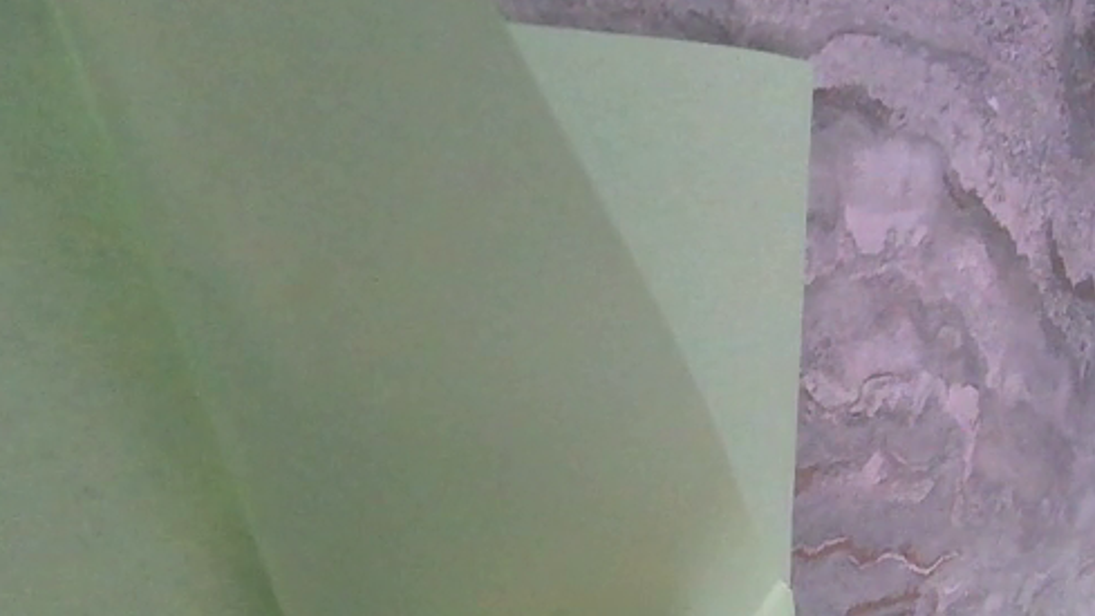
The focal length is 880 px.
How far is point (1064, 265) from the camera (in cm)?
16.5
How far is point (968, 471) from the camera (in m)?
0.147
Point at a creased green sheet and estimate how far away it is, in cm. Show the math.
Pixel: (493, 491)
Edges: (178, 325), (584, 170)
Span in pixels = sqrt((584 - 178)**2 + (325 - 170)**2) = 435 px
Actual span ~ 3.3 cm
Distance = focal length * actual span / span in pixels = 880 * 3.3 / 435 = 6.7 cm
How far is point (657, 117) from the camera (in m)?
0.081
